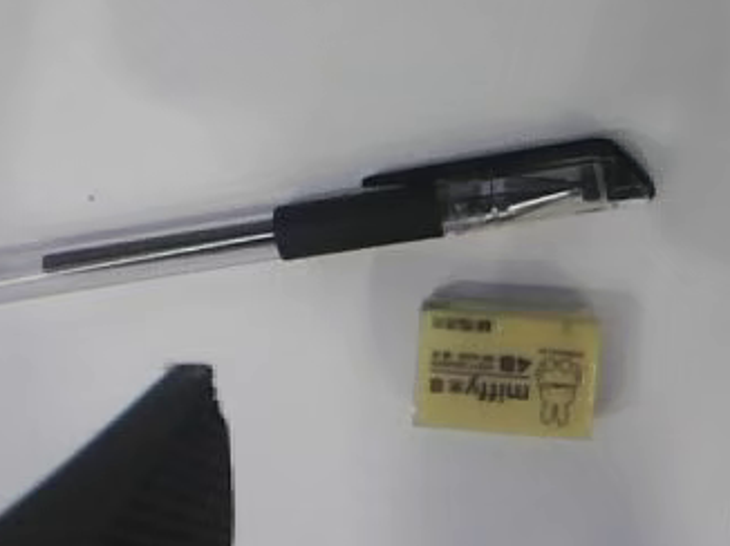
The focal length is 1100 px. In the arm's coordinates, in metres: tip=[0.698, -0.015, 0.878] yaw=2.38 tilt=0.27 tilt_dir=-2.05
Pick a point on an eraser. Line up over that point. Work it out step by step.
Eraser: pixel (509, 363)
Going straight down, the gripper lands at: (505, 230)
Offset right in the picture ≈ 0.002 m
Offset up in the picture ≈ -0.022 m
Picture right, in the arm's axes = (cos(yaw), sin(yaw)) = (cos(2.38), sin(2.38)) = (-0.724, 0.690)
Picture up, in the arm's axes = (-sin(yaw), cos(yaw)) = (-0.690, -0.724)
Move = offset right · picture right + offset up · picture up = 0.002 · (-0.724, 0.690) + (-0.022) · (-0.690, -0.724) = (0.014, 0.017) m
Target = tip + move = (0.698, -0.015) + (0.014, 0.017) = (0.712, 0.002) m
Length of the move = √(0.014² + 0.017²) = 0.022 m
Lined up already (within 0.02 m)? 0.022 ≥ 0.02, so no
